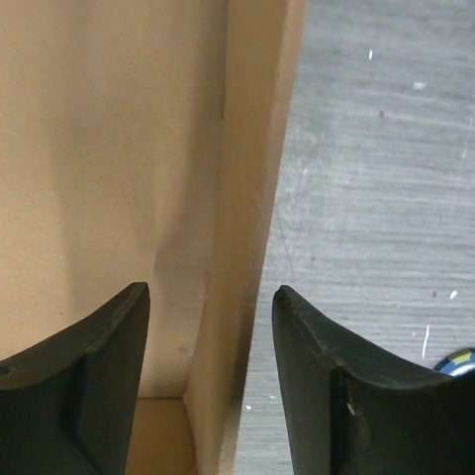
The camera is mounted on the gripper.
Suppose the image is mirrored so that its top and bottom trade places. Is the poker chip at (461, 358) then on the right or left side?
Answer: Right.
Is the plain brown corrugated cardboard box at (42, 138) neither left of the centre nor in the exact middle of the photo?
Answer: No.
